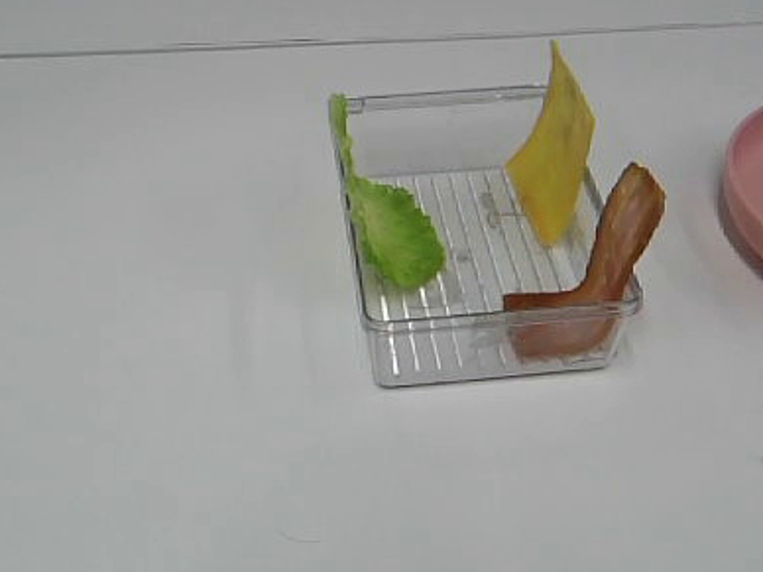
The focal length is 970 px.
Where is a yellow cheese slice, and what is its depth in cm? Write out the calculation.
Position in the image: (545, 171)
Edge pixels: (531, 225), (569, 68)
Span in the image = √((569 - 531)² + (225 - 68)²) = 162 px
Actual span ≈ 8.7 cm
Depth = focal length · actual span / span in the image = 970 · 8.7 / 162 = 52.1 cm
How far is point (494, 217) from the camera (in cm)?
56.9
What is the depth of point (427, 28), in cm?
70.7
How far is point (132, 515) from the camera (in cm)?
42.7
